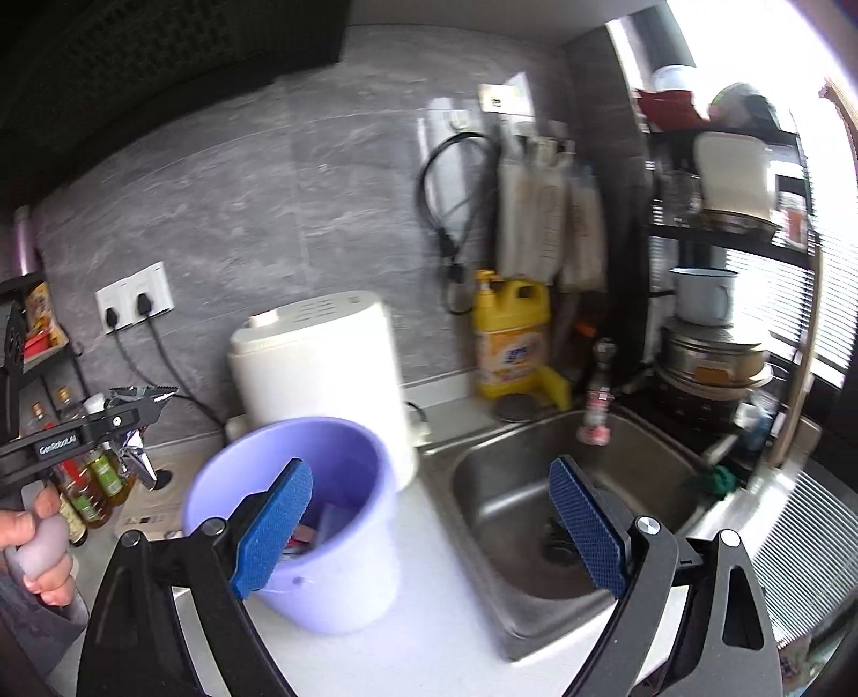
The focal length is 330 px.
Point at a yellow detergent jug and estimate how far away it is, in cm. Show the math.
Location: (510, 316)
Endpoints: (505, 394), (513, 278)
Size in the image = sqrt((513 - 505)^2 + (394 - 278)^2) = 116 px
True size: about 21.4 cm
Distance = focal length * true size / size in the image = 330 * 21.4 / 116 = 60.9 cm
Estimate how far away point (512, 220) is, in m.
0.510
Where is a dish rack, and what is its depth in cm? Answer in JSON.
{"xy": [695, 241], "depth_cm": 35.8}
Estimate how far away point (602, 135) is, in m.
0.483
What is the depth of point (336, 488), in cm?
34.5
